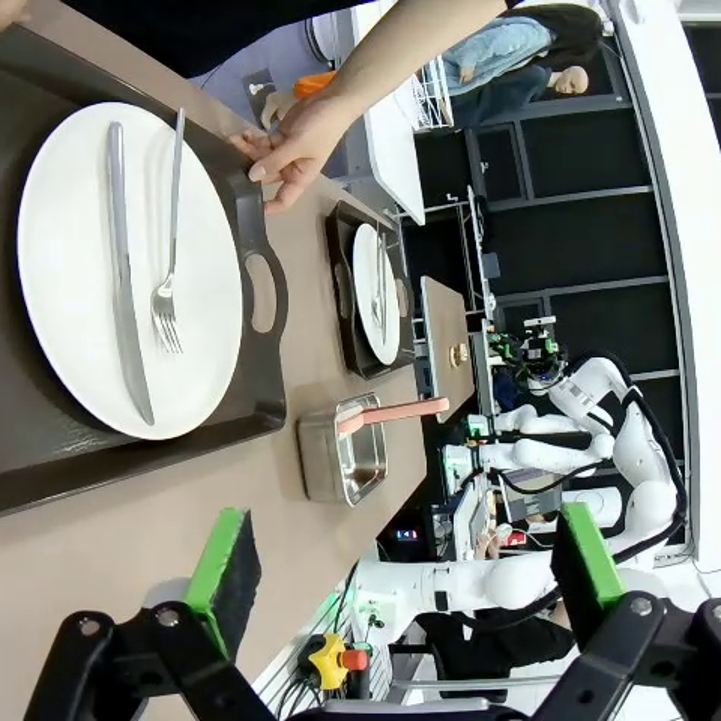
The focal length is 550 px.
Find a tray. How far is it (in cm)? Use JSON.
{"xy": [344, 218], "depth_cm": 89.1}
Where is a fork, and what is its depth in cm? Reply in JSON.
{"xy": [164, 311], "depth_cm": 40.4}
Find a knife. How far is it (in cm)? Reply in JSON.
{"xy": [123, 311], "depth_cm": 35.5}
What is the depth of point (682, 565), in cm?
396.4
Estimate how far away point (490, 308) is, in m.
4.69
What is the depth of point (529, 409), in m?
3.03
